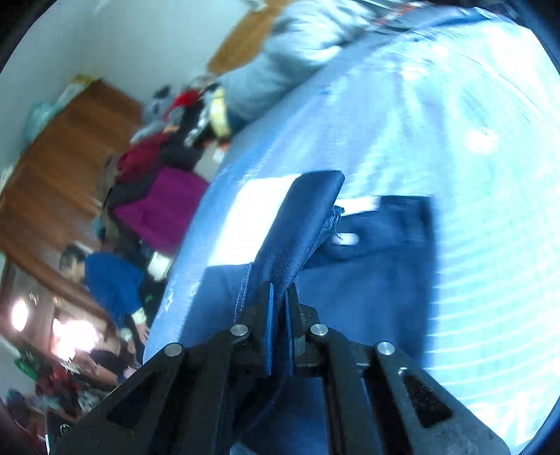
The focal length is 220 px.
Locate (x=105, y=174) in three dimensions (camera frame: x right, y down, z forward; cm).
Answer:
(-109.3, -38.8, 100.3)

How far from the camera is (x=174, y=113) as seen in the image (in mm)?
1283

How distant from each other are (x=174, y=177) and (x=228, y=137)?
0.41 meters

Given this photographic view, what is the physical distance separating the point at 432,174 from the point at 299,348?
207 mm

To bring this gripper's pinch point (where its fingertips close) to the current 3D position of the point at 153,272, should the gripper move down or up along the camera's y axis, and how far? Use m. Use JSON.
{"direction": "down", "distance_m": 0.167}

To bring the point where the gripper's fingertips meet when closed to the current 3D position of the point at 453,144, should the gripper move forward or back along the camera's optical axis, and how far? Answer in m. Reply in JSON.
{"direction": "forward", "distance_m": 0.029}

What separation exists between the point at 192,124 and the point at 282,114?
0.83 meters

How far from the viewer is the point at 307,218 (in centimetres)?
13.7

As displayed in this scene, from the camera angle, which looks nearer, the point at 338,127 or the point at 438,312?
the point at 438,312

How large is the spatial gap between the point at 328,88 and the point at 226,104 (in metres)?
0.77

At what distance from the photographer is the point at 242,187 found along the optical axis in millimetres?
535

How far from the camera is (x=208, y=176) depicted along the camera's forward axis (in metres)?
1.26

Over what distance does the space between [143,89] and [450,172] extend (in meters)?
2.28

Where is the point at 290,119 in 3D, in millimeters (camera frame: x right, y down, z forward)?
(35, -328, 546)

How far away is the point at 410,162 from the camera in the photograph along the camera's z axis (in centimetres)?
19.7

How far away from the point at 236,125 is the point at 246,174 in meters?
0.70

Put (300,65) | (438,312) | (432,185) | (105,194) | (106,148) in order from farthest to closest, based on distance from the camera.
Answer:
(106,148), (105,194), (300,65), (432,185), (438,312)

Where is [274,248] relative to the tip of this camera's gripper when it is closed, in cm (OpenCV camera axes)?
(-0.4, -2.9, 0.5)

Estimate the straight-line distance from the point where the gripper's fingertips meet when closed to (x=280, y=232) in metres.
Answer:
0.04

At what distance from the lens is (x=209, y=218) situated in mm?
624

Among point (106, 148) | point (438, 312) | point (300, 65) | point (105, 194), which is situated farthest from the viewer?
point (106, 148)

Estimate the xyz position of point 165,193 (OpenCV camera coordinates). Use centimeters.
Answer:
(-63.9, -24.3, 108.7)

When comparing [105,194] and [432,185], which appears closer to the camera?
[432,185]

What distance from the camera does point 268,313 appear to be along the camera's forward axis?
0.275ft

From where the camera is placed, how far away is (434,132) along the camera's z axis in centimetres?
18.3

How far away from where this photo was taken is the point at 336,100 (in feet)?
1.28
